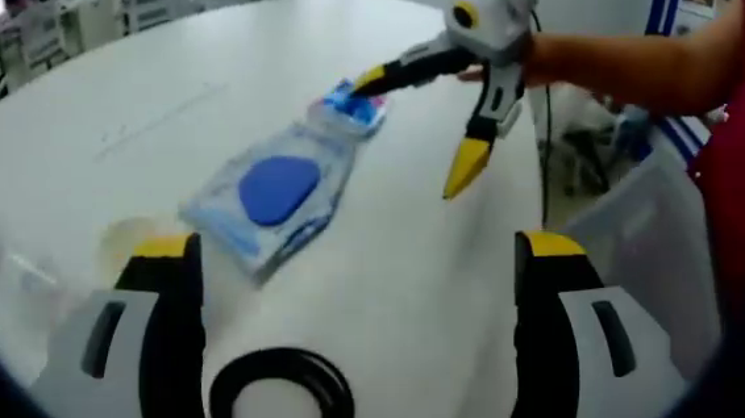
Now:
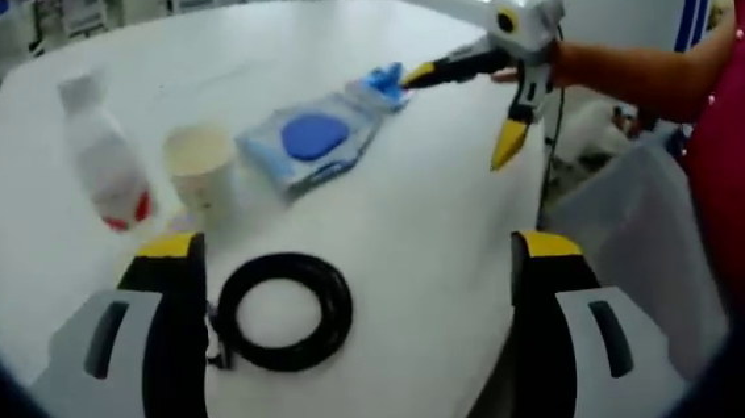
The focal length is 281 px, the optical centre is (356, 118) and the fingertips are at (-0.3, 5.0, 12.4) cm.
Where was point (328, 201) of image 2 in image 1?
[304, 271]
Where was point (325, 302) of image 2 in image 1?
[323, 398]
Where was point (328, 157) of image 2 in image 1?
[297, 216]
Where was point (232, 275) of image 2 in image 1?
[216, 377]
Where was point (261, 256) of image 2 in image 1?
[242, 356]
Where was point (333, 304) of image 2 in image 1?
[331, 398]
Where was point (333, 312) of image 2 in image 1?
[333, 405]
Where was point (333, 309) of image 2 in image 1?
[332, 403]
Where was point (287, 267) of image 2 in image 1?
[274, 365]
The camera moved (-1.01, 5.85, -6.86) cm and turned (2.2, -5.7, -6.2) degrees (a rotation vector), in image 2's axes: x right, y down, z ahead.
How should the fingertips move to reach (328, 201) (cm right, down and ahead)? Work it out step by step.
Same point in image 1: (304, 271)
Lens distortion: too large to triangulate
Depth by eye ≈ 29.2 cm
Right of the camera ≈ -3.0 cm
Down from the camera ≈ 8.9 cm
From the fingertips = (right, down, depth) - fingertips = (-3.0, 8.9, 29.2) - (-0.3, 5.0, 12.4) = (-2.7, 3.9, 16.8) cm
Is that point where the fingertips would close? no
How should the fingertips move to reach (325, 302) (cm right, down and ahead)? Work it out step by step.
Same point in image 1: (323, 398)
Lens distortion: too large to triangulate
Depth by eye ≈ 18.4 cm
Right of the camera ≈ -2.4 cm
Down from the camera ≈ 14.4 cm
From the fingertips = (right, down, depth) - fingertips = (-2.4, 14.4, 18.4) - (-0.3, 5.0, 12.4) = (-2.1, 9.4, 6.0) cm
Is that point where the fingertips would close? no
